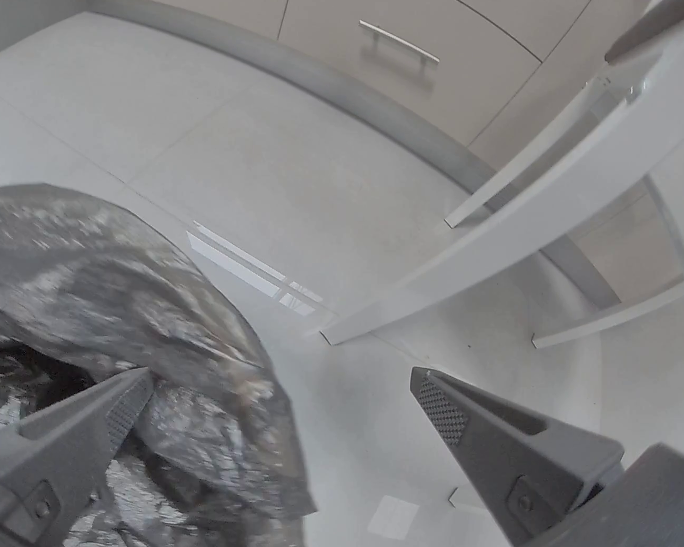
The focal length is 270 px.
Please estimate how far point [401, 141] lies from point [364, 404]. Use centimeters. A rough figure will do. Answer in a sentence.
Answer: In the real scene, point [401, 141] and point [364, 404] are separated by 56 cm, point to point.
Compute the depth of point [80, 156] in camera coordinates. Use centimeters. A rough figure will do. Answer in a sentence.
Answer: Relative to the camera, point [80, 156] sits at a depth of 28 cm.
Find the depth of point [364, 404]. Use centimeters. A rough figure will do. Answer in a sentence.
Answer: Point [364, 404] sits 36 cm from the camera.
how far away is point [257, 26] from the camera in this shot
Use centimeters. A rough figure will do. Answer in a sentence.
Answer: The camera depth at point [257, 26] is 40 cm.
